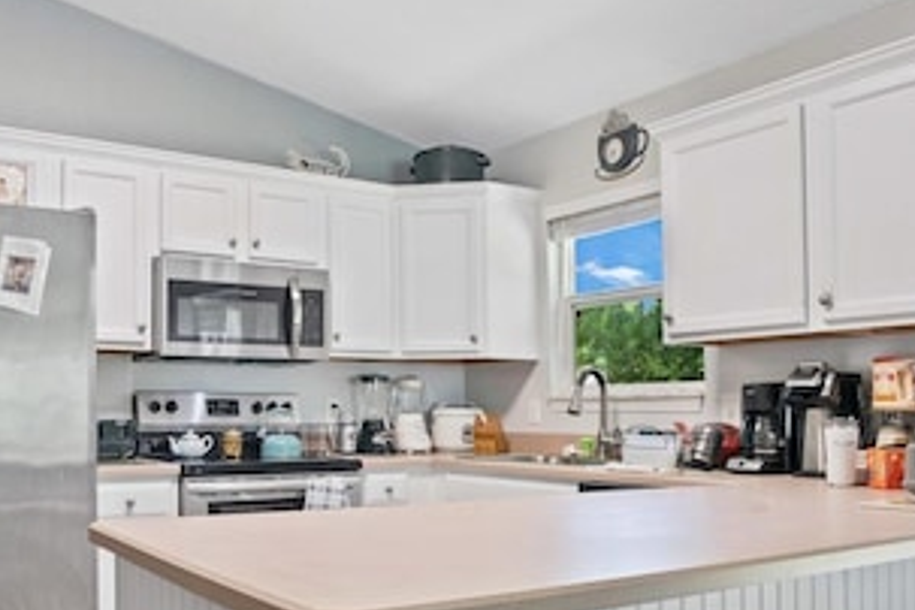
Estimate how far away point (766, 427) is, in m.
3.309
